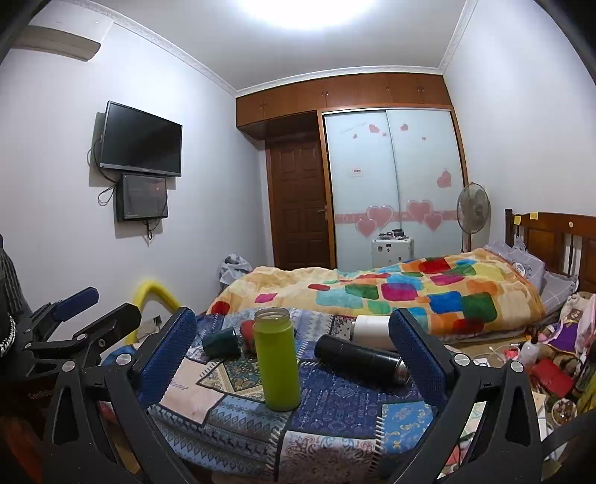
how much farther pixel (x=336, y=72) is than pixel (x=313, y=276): 78 cm
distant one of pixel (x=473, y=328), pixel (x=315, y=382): pixel (x=473, y=328)
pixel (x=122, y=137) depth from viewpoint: 99 cm
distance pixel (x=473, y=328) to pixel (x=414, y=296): 30 cm
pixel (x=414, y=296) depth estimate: 85 cm
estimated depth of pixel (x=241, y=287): 106 cm
